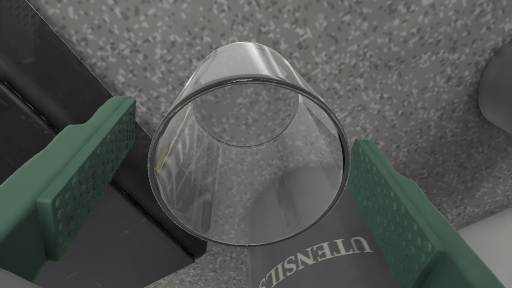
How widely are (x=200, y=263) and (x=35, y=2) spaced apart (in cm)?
22.7

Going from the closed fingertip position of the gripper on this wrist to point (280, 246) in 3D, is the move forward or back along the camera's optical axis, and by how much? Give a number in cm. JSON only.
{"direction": "forward", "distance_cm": 3.3}

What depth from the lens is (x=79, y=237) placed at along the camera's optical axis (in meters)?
0.165

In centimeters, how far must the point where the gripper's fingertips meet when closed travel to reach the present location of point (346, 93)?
9.2

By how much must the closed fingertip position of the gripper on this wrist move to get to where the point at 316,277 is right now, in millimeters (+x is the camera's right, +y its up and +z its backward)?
(34, -68, -3)

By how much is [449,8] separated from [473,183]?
14.6 centimetres

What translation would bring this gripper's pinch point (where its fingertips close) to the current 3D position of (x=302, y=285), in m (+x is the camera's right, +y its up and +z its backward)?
(0.027, -0.072, -0.004)

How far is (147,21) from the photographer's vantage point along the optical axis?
0.174 metres

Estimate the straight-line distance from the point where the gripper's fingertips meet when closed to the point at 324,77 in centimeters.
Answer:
8.1

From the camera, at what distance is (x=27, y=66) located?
132 millimetres

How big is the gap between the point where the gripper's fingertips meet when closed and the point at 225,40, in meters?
0.072

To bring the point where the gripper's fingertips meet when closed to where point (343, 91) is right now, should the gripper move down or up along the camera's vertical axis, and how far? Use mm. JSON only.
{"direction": "up", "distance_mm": 33}

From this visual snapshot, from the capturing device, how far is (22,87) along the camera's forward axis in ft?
0.423

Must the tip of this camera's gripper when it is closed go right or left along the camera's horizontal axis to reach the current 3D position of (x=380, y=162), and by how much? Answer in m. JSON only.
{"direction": "right", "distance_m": 0.058}

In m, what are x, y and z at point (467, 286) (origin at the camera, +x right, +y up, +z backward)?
(0.057, -0.038, -0.080)

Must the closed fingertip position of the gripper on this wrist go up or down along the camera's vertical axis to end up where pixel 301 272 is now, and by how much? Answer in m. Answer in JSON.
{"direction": "down", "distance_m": 0.068}

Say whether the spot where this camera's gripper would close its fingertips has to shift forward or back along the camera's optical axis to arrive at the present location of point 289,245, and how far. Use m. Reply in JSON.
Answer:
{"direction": "forward", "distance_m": 0.028}

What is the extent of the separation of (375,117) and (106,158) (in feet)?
0.576

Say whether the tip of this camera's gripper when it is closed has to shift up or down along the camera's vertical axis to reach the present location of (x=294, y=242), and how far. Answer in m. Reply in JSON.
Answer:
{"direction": "down", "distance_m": 0.059}

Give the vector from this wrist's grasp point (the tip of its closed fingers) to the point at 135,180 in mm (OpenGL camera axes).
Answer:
(-60, -21, -14)
